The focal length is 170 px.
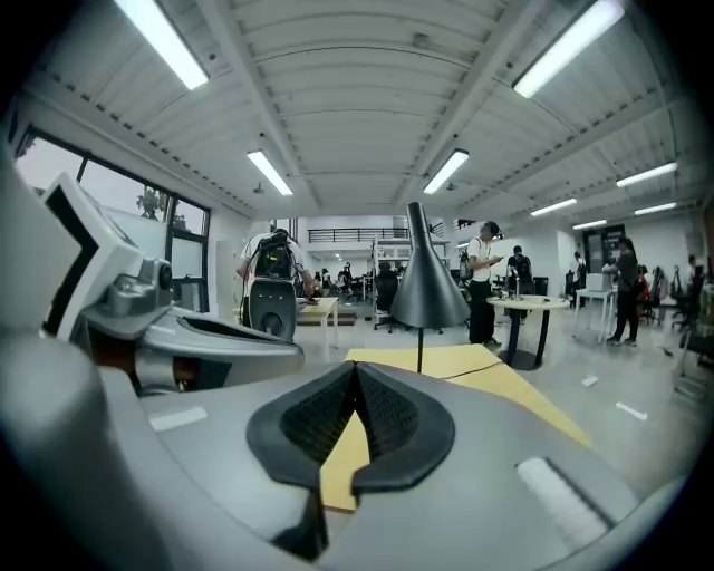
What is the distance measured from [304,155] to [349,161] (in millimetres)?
595

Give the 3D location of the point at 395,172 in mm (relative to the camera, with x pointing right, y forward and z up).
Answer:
(530, 2191, 1617)

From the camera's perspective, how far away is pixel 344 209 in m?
3.17

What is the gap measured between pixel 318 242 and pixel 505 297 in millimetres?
3383

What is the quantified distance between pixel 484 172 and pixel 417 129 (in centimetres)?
137.3

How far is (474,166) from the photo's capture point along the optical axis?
1855mm

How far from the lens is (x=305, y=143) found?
154.7 cm

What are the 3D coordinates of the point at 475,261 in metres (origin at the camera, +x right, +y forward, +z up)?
(1.247, 1.584, 0.218)

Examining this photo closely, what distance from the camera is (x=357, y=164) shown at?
2016mm

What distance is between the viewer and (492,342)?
5.491 ft

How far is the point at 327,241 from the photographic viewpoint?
11.714 ft

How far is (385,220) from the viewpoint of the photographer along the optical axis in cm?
363.2

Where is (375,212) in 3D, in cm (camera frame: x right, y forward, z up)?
(31.9, 321.9, 139.6)

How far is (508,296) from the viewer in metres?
1.35

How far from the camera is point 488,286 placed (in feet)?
5.13

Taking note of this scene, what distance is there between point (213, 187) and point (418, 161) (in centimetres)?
300.0
